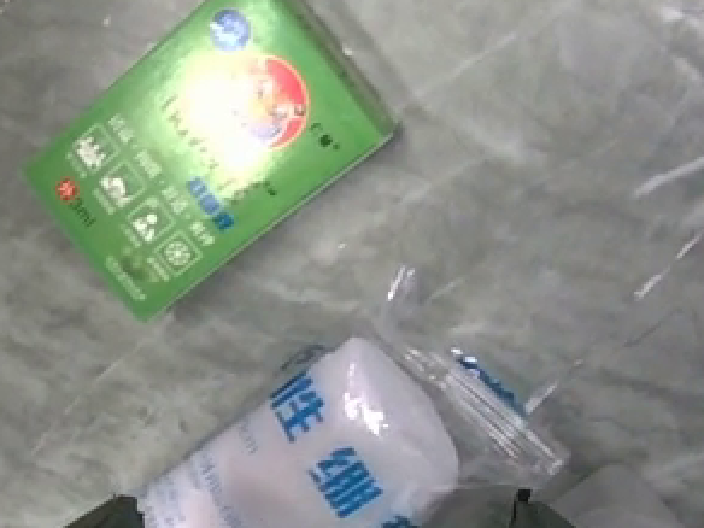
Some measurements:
gripper aperture needed for the small green box? Report lengths in cm.
~3.4 cm

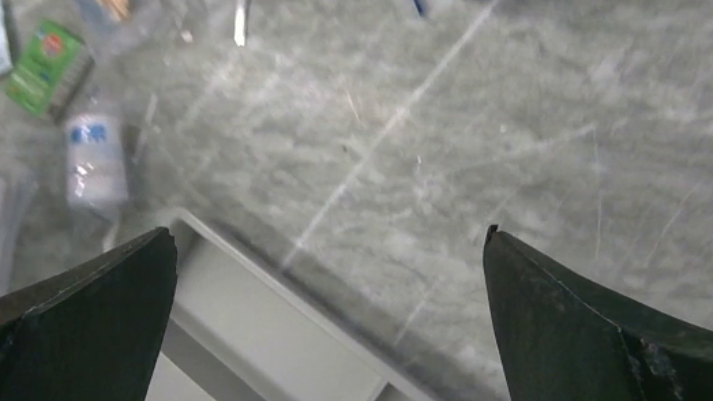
gripper aperture needed for the green packet? Report lengths in cm.
~4.0 cm

